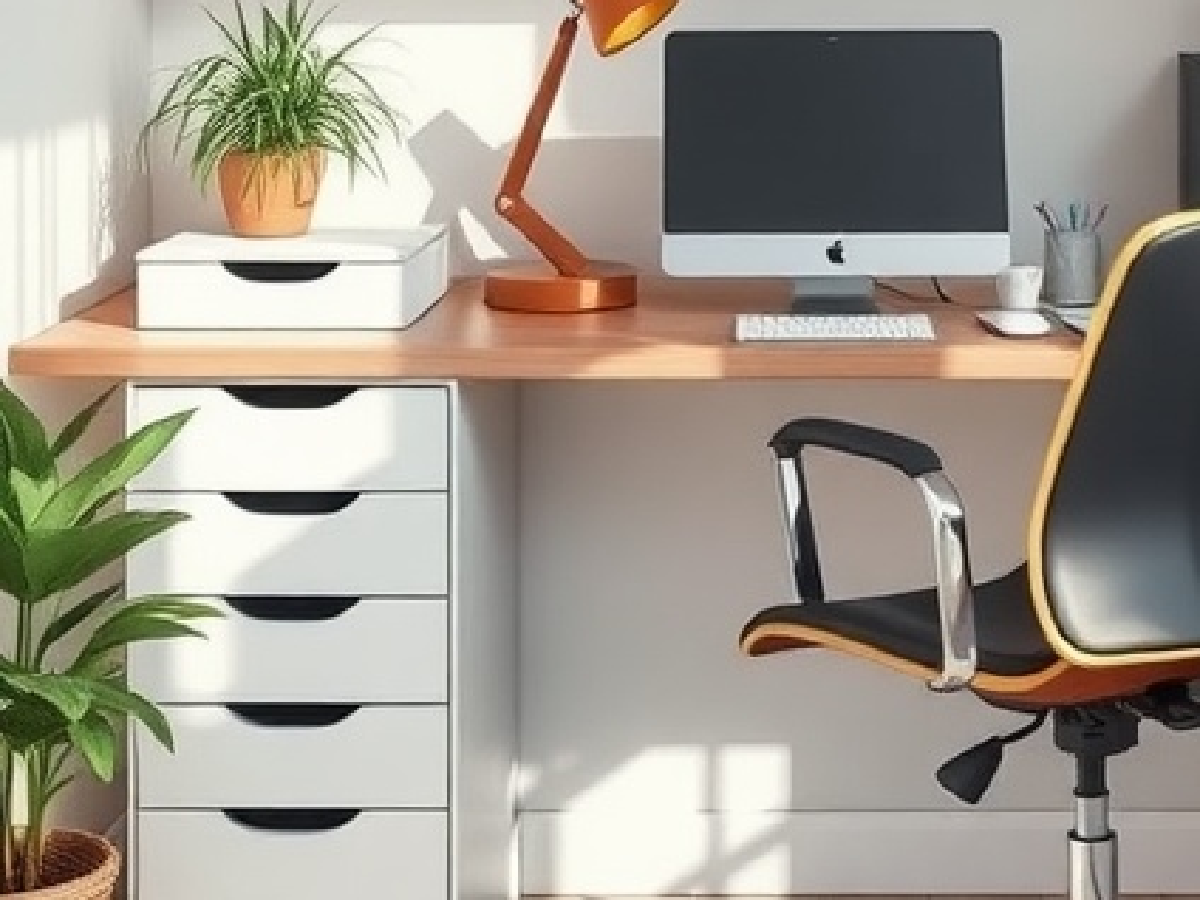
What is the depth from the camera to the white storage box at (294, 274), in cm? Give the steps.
Opposite edges: (135, 286), (450, 276)
Physical span across the line of sight ≈ 37.6 cm
Span in pixels = sqrt((450 - 135)^2 + (286 - 276)^2) = 315 px
Focal length ≈ 2810 px
Distance = focal length * physical span / span in pixels = 2810 * 37.6 / 315 = 335.4 cm
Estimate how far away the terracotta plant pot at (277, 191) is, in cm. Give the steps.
Opposite edges: (216, 183), (323, 183)
Physical span across the line of sight ≈ 13.4 cm
Span in pixels = 323 - 216 = 107 px
Distance = focal length * physical span / span in pixels = 2810 * 13.4 / 107 = 351.9 cm
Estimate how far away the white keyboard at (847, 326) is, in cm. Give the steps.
Opposite edges: (734, 327), (935, 327)
Physical span across the line of sight ≈ 24.4 cm
Span in pixels = 935 - 734 = 201 px
Distance = focal length * physical span / span in pixels = 2810 * 24.4 / 201 = 341.1 cm
